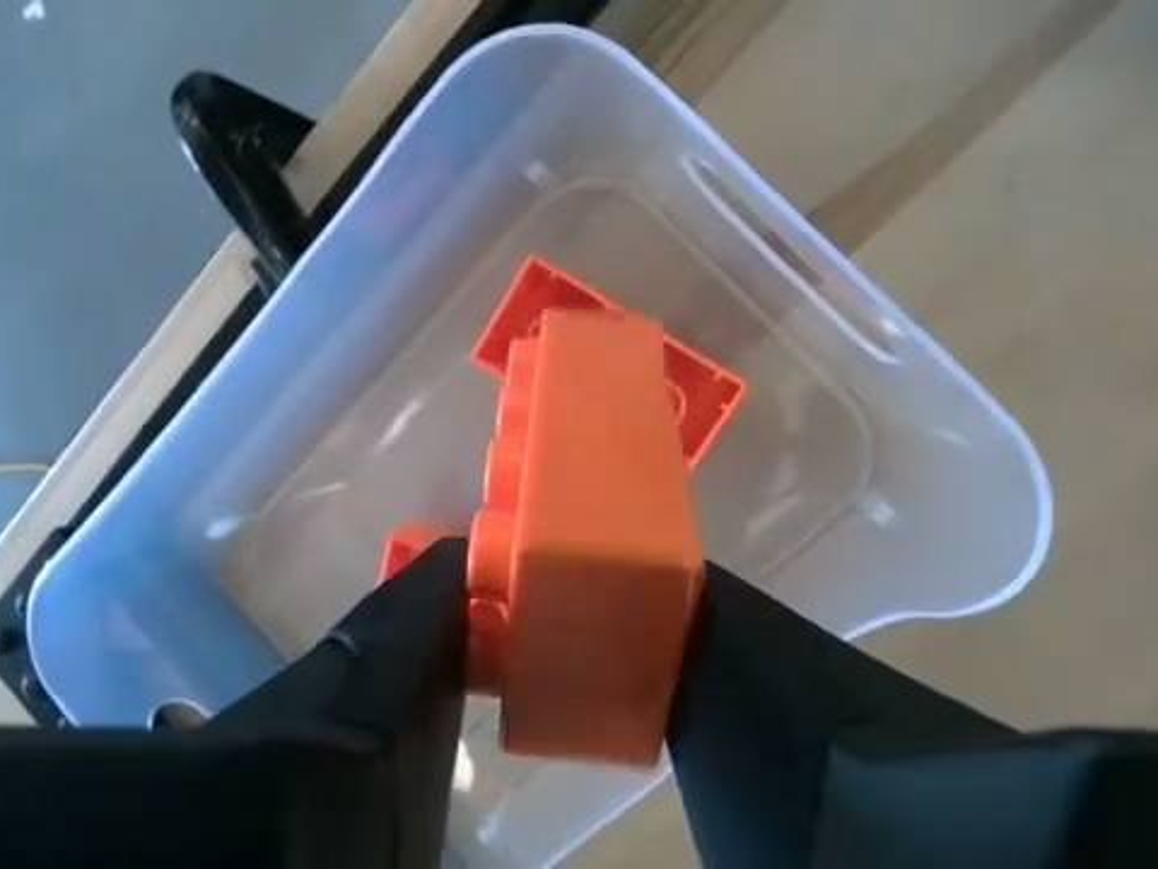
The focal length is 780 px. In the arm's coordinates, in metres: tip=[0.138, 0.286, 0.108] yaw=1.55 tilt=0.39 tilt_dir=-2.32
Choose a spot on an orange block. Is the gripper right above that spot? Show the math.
Orange block: at (582, 544)
Going straight down, the gripper lands at: (567, 578)
Offset right in the image ≈ 0.007 m
Offset up in the image ≈ 0.011 m
Image right, in the arm's axes = (cos(yaw), sin(yaw)) = (cos(1.55), sin(1.55)) = (0.021, 1.000)
Image up, in the arm's axes = (-sin(yaw), cos(yaw)) = (-1.000, 0.021)
Move = offset right · image right + offset up · image up = 0.007 · (0.021, 1.000) + 0.011 · (-1.000, 0.021) = (-0.011, 0.007) m
Goal = tip + move = (0.138, 0.286) + (-0.011, 0.007) = (0.127, 0.293) m
Distance to move = √((-0.011)² + 0.007²) = 0.013 m
Lined up (within 0.02 m)? 0.013 < 0.02, so yes
